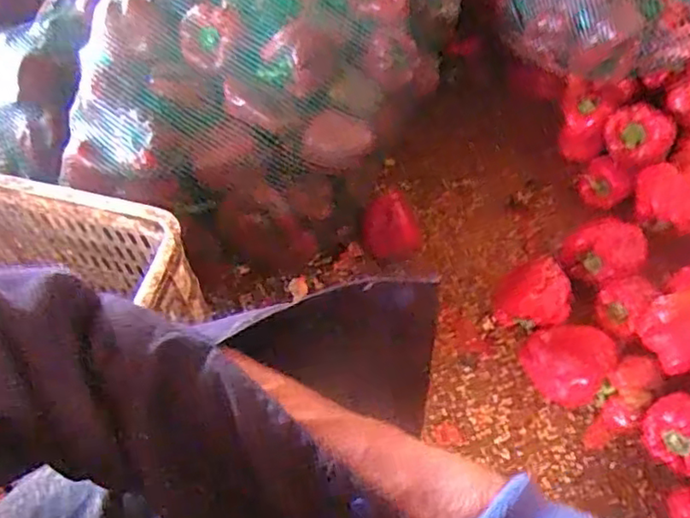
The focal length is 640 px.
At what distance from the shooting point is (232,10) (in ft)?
2.630

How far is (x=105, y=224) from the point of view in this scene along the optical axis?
744mm

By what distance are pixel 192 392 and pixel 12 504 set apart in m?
0.166

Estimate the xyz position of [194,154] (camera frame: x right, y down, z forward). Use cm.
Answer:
(-18.4, -12.7, 77.5)

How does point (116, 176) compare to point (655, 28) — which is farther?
point (655, 28)

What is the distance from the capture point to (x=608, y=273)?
0.923m

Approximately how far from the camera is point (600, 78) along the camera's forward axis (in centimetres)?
104.1

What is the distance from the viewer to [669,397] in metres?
0.762

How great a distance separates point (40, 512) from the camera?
1.313ft

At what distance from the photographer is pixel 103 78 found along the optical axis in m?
0.797

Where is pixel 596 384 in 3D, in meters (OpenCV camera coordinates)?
(0.320, 0.159, 0.813)

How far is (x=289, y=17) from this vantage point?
81.9 cm

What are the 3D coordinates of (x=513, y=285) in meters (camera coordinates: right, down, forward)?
(0.247, 0.038, 0.935)

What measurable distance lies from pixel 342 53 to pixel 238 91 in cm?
14.5

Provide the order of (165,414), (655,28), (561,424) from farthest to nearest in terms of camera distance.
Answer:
(655,28)
(561,424)
(165,414)

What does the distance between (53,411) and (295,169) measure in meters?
0.550

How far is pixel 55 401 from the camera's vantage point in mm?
302

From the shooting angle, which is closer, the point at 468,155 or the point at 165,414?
the point at 165,414

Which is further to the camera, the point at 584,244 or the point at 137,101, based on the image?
the point at 584,244

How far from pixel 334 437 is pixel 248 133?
0.550 m

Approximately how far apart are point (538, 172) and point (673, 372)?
46.3cm

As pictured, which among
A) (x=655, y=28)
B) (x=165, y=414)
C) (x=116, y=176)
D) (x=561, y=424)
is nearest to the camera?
(x=165, y=414)

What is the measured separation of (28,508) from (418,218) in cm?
77.2
